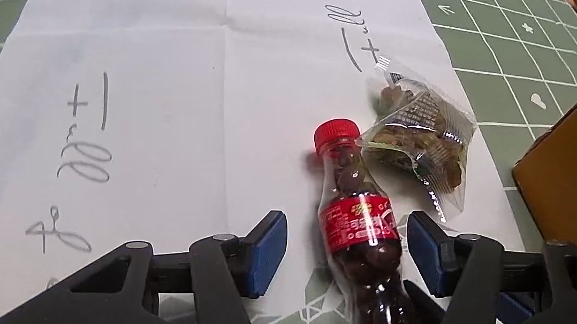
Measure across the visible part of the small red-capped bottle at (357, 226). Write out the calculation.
True size: about 2.7 cm
Opposite edges: (323, 235), (394, 218)
Size in the image = sqrt((394 - 323)^2 + (235 - 218)^2) = 73 px
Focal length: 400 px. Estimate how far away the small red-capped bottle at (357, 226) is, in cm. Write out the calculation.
Depth = focal length * true size / size in the image = 400 * 2.7 / 73 = 14.8 cm
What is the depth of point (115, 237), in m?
0.138
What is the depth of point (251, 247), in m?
0.106
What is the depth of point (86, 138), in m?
0.157
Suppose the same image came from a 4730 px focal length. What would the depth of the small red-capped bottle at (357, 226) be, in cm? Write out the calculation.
Depth = focal length * true size / size in the image = 4730 * 2.7 / 73 = 174.9 cm
